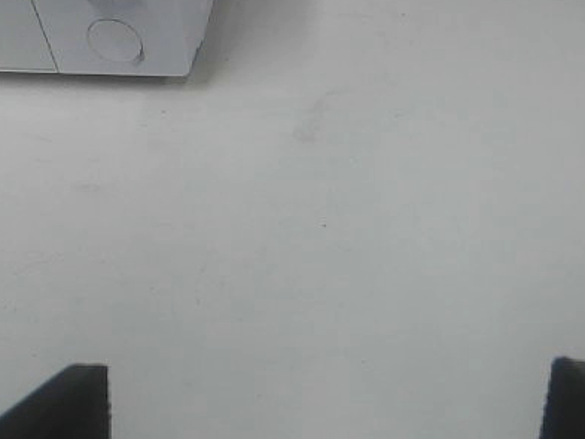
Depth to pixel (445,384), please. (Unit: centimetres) 37.5 cm
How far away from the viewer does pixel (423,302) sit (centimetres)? 40.9 cm
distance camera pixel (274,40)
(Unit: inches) 22.5 in
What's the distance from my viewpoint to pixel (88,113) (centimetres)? 52.5 cm
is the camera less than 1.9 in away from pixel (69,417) No
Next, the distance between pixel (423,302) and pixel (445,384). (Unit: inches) 2.0 in
